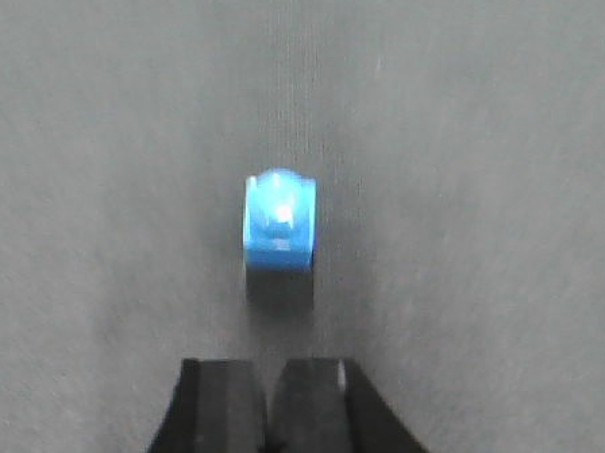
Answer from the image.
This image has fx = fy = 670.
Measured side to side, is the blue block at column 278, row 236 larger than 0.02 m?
yes
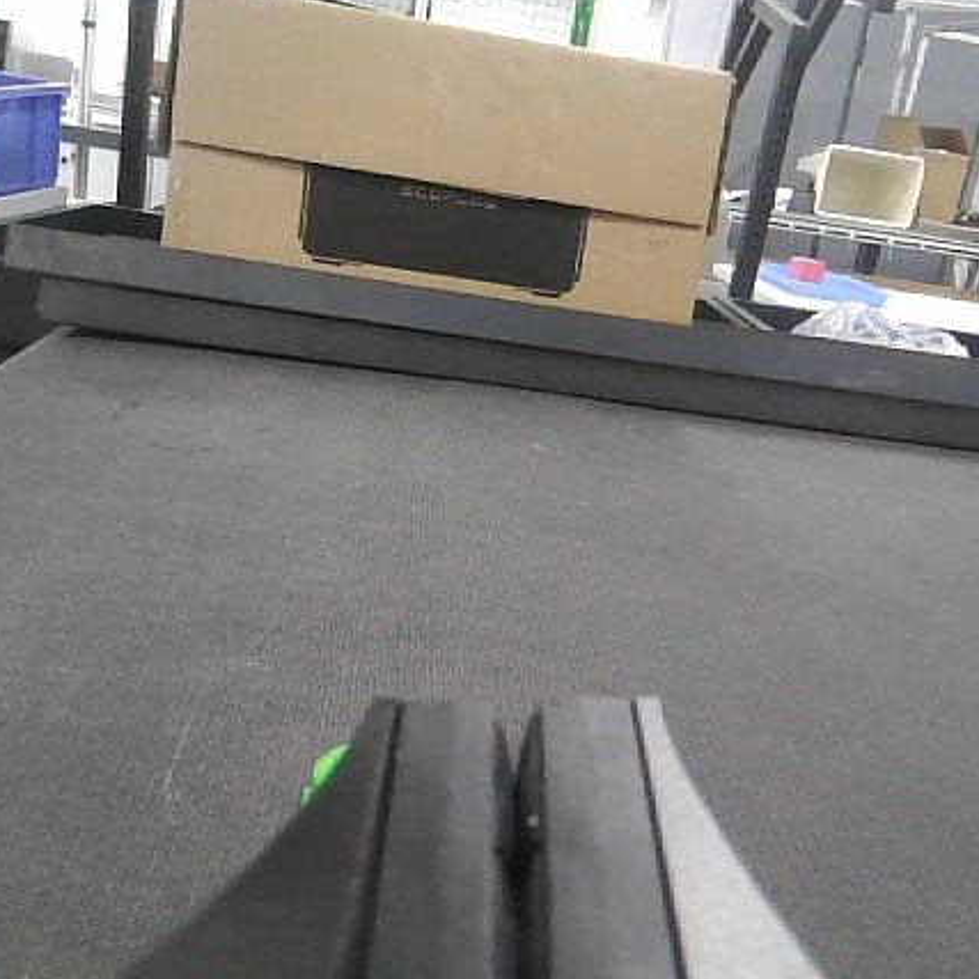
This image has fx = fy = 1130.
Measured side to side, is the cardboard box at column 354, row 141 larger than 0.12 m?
yes
